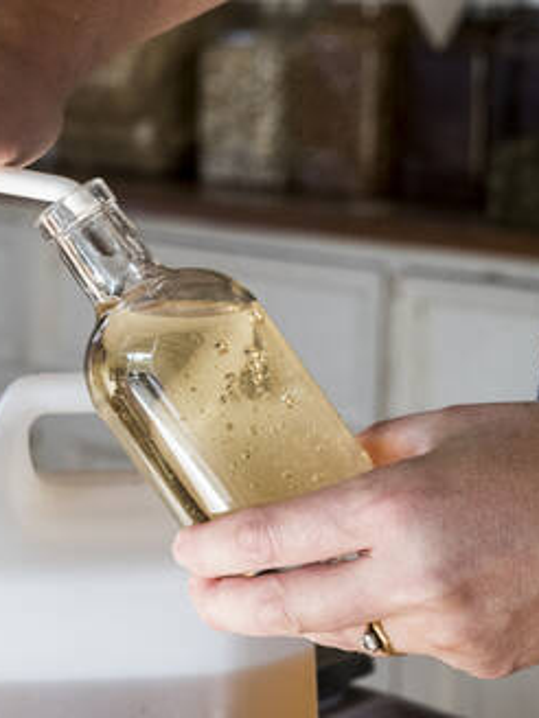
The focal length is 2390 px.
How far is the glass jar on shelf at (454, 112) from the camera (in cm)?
217.2
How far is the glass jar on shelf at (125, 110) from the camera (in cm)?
230.0
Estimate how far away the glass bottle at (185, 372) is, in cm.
81.1
